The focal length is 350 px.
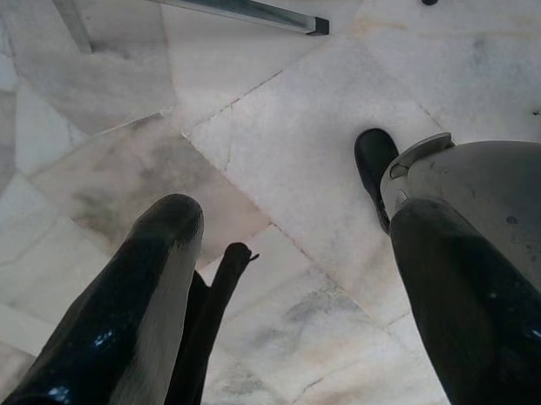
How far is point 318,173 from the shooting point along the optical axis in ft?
2.000

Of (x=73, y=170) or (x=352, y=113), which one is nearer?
(x=352, y=113)

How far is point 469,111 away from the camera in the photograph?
0.558 meters

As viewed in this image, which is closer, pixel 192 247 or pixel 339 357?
pixel 192 247

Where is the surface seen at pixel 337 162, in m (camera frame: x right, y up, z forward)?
(0.115, 0.069, 0.601)

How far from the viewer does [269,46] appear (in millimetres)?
569

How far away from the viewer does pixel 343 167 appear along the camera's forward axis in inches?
23.70

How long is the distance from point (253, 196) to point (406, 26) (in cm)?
36.7

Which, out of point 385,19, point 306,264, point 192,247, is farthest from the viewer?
point 306,264

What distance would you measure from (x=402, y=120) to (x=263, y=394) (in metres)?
0.612

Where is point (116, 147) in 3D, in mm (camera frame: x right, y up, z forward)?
(-282, 101, 642)

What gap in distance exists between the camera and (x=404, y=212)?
0.322 feet

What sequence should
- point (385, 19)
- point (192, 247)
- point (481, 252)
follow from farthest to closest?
point (385, 19) → point (192, 247) → point (481, 252)

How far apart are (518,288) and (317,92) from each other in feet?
1.819

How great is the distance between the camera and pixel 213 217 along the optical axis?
0.651 m

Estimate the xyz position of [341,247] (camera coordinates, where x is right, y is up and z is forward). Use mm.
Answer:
(128, -81, 635)

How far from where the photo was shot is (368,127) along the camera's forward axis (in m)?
0.583

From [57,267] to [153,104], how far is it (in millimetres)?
408

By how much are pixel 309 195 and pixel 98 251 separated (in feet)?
1.433

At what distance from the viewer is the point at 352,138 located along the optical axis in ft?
1.935

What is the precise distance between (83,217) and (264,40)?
1.564ft

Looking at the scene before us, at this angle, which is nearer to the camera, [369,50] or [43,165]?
[369,50]

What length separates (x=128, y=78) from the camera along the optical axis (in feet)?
1.989
